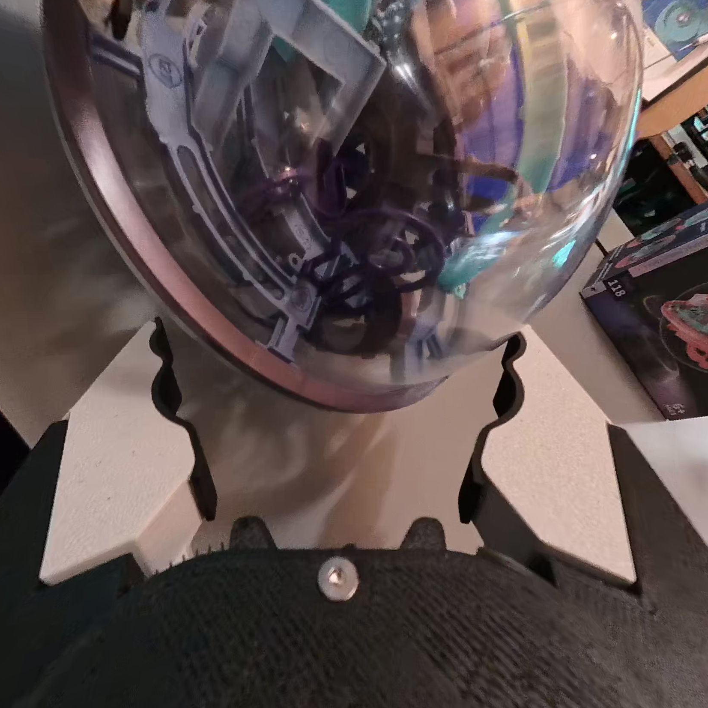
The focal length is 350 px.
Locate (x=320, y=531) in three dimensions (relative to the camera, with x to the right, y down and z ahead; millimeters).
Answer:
(-15, 77, 155)

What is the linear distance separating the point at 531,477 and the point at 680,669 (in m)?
0.029

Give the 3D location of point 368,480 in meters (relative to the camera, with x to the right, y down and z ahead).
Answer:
(0.006, 0.063, 0.176)

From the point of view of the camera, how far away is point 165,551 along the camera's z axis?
6.4 cm

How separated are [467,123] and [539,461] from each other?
7.1 cm

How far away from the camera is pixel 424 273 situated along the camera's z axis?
3.22 inches

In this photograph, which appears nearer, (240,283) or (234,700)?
(234,700)

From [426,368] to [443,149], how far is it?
5.5cm

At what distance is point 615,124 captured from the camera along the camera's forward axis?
80mm

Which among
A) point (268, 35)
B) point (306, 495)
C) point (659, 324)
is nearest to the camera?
point (268, 35)

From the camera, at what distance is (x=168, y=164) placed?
2.69 inches

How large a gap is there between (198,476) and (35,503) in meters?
0.028

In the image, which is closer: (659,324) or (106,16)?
(106,16)

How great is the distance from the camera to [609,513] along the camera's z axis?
0.066 meters

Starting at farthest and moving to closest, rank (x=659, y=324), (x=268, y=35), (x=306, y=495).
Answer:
(x=659, y=324)
(x=306, y=495)
(x=268, y=35)

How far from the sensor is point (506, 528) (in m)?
0.067

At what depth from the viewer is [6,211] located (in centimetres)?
12.6

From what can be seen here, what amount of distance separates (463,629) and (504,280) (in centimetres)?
7.1

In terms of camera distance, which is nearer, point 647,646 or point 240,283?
point 647,646

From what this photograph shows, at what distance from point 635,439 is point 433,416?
25.8cm

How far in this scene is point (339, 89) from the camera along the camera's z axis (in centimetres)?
6.5

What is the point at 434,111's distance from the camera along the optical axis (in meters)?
0.068

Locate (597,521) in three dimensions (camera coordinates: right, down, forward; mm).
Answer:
(43, 29, 64)
